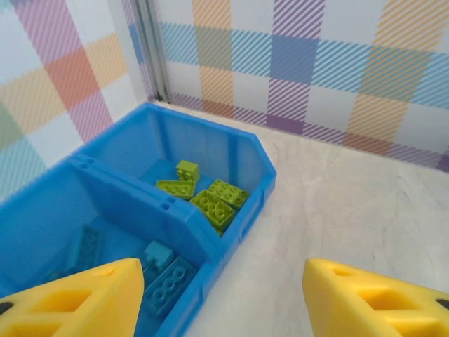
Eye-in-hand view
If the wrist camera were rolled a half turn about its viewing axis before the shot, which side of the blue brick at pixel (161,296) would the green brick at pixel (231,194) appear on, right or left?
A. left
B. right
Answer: A
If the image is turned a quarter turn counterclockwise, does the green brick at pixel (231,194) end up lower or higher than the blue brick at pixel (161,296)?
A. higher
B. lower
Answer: A
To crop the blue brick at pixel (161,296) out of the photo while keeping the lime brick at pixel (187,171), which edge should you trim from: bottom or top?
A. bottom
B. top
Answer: A
